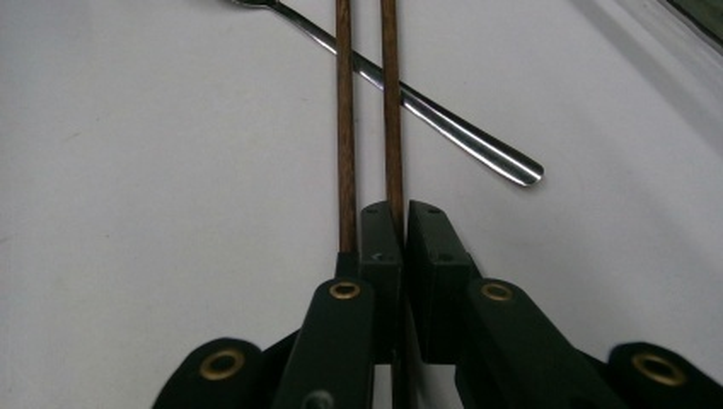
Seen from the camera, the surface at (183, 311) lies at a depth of 4.3 in.
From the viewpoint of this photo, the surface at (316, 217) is 4.7 in away.
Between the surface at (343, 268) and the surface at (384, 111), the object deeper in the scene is the surface at (384, 111).
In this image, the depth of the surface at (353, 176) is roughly 4.9 in.
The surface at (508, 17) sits 5.8 in from the camera.
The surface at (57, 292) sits 4.5 in from the camera.
